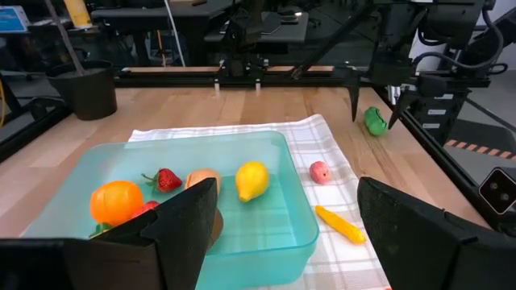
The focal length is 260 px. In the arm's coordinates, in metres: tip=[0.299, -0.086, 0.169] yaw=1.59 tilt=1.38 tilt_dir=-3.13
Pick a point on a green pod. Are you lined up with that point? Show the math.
Green pod: pixel (375, 121)
Going straight down, the gripper lands: below the picture
Error right in the picture: about 0.203 m
Error up in the picture: about 0.351 m
Picture right, in the arm's axes = (cos(yaw), sin(yaw)) = (cos(1.59), sin(1.59)) = (-0.019, 1.000)
Picture up, in the arm's axes = (-sin(yaw), cos(yaw)) = (-1.000, -0.019)
Move = error right * picture right + error up * picture up = 0.203 * (-0.019, 1.000) + 0.351 * (-1.000, -0.019) = (-0.355, 0.196) m
Target = tip + move = (0.299, -0.086) + (-0.355, 0.196) = (-0.056, 0.110) m
Distance to move = sqrt((-0.355)^2 + 0.196^2) = 0.406 m
Lined up (within 0.02 m)? 0.406 >= 0.02, so no
